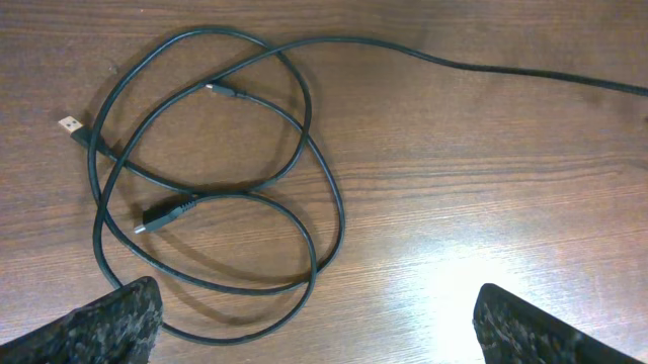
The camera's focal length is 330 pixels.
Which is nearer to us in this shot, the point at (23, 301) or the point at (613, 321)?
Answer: point at (23, 301)
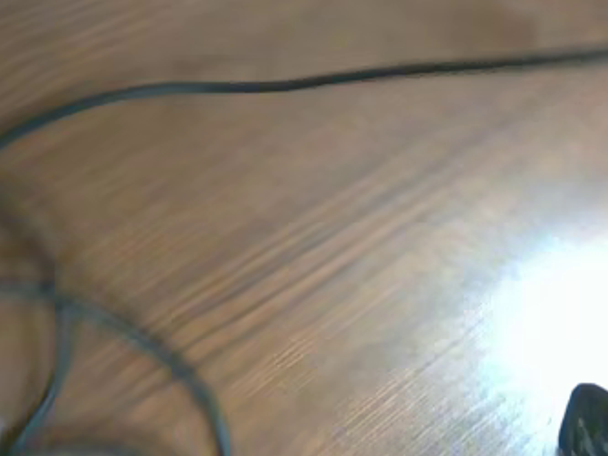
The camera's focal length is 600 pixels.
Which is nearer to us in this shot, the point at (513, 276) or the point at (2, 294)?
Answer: point at (2, 294)
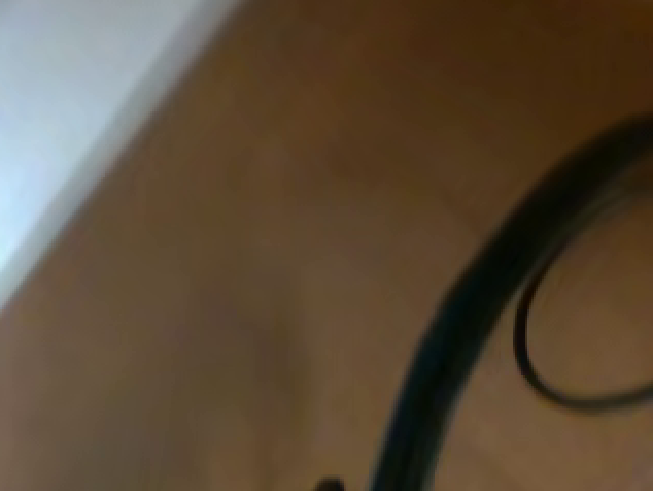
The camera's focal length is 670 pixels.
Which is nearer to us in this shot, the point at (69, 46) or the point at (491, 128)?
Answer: point at (491, 128)
